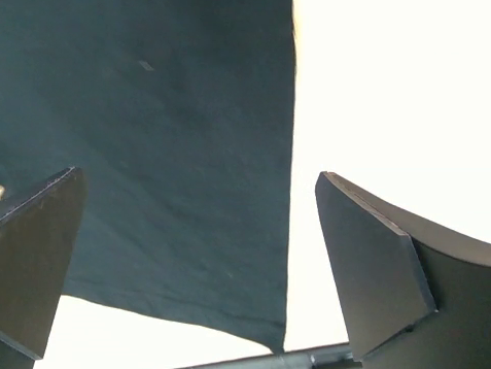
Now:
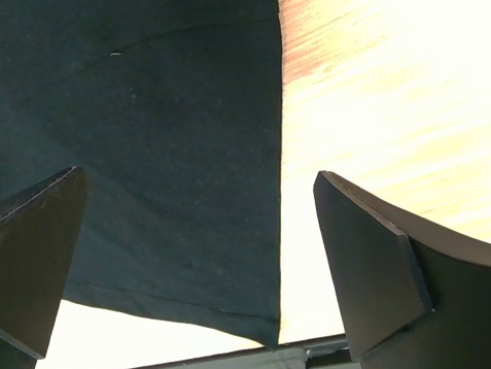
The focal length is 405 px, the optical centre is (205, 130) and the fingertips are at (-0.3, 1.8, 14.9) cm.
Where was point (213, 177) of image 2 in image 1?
[228, 183]
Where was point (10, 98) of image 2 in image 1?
[47, 103]
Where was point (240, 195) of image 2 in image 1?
[253, 200]
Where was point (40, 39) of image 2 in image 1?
[79, 50]
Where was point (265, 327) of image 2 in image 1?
[271, 331]
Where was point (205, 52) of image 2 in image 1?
[227, 65]
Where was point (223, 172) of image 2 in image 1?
[238, 178]
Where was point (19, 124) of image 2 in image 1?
[54, 127]
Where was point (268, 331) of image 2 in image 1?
[273, 335]
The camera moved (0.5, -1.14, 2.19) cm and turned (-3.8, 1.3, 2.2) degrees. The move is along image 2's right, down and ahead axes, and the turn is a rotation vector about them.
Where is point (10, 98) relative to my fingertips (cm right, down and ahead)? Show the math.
In image 1: (47, 103)
Lens distortion: small
With the camera's turn undone = (47, 103) rotated by (3.8, -1.3, -2.2) degrees = (34, 82)
Disparity in x = 34 - 10 = 24 px
Pixels from centre = 34 - 205 = -171 px
Depth = (focal length * move right - pixels from centre * move ahead) / disparity = (405 * 0.5 - (-171) * 2.19) / 24 = (202.5 - (-374.49)) / 24 = 576.99 / 24 = 24.0 cm
Right of the camera = (x - centre x) * depth / focal length = (10 - 205) * 24.0 / 405 = -11.6 cm
Down from the camera = (y - centre y) * depth / focal length = (98 - 130) * 24.0 / 405 = -1.9 cm
Offset = (right, down, depth) - fingertips = (-11.6, -1.9, 24.0) - (-0.3, 1.8, 14.9) = (-11.3, -3.7, 9.1) cm
Is that point where the fingertips would close? no
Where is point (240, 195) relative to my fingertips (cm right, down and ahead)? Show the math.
In image 1: (253, 200)
Lens distortion: small
With the camera's turn undone = (253, 200) rotated by (3.8, -1.3, -2.2) degrees = (245, 171)
Disparity in y = 171 - 195 = -24 px
Pixels from centre = 171 - 130 = 41 px
Depth = (focal length * move down - pixels from centre * move ahead) / disparity = (405 * (-1.14) - 41 * 2.19) / (-24) = (-461.7 - 89.79) / (-24) = -551.49 / (-24) = 23.0 cm
Right of the camera = (x - centre x) * depth / focal length = (240 - 205) * 23.0 / 405 = 2.0 cm
Down from the camera = (y - centre y) * depth / focal length = (195 - 130) * 23.0 / 405 = 3.7 cm
Offset = (right, down, depth) - fingertips = (2.0, 3.7, 23.0) - (-0.3, 1.8, 14.9) = (2.3, 1.9, 8.1) cm
Is that point where the fingertips would close? no
